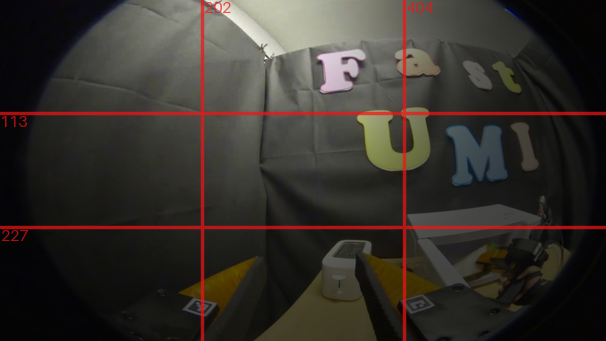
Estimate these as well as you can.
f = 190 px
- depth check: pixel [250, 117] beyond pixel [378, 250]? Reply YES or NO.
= YES.
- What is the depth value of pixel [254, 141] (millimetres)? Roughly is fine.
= 931
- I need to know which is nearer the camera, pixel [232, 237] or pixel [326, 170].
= pixel [232, 237]
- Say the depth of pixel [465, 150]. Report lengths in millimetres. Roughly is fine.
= 661
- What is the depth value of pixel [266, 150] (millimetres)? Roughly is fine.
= 996
